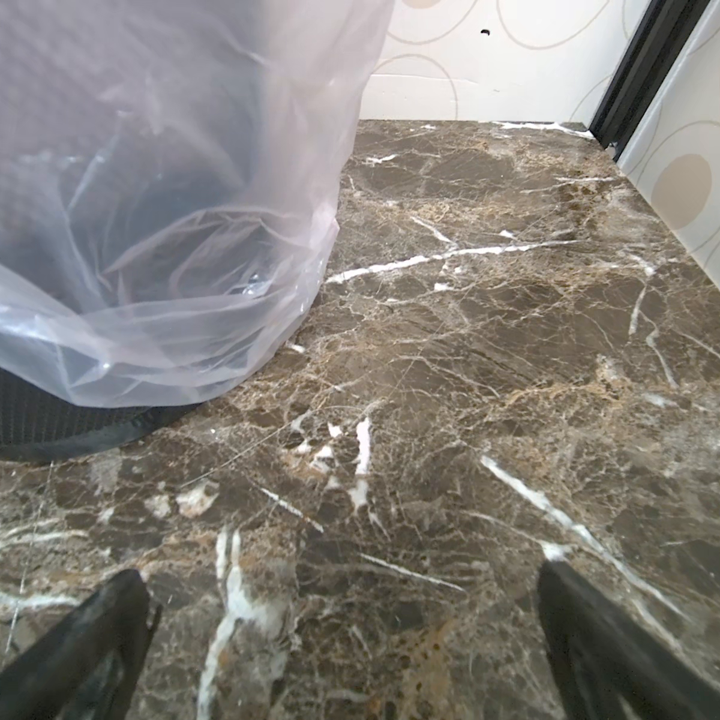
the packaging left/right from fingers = 58 mm to the left.
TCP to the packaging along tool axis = 23 mm.
